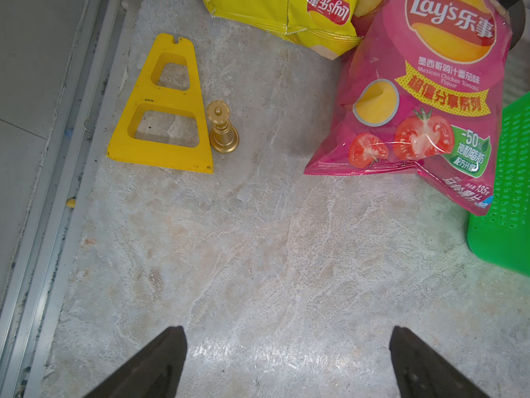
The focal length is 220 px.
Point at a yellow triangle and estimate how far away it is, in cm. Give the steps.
Position in the image: (150, 97)
Edge pixels: (159, 166), (176, 43)
Apparent size = √((176 - 159)² + (166 - 43)²) = 124 px
Actual size ≈ 12.1 cm
Depth = focal length · actual size / apparent size = 220 · 12.1 / 124 = 21.5 cm
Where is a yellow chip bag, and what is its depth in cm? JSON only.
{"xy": [313, 24], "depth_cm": 21.7}
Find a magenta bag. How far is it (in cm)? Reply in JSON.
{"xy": [420, 98], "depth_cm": 19.7}
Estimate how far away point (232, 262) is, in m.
0.242
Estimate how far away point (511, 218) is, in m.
0.237
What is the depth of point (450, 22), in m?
0.207
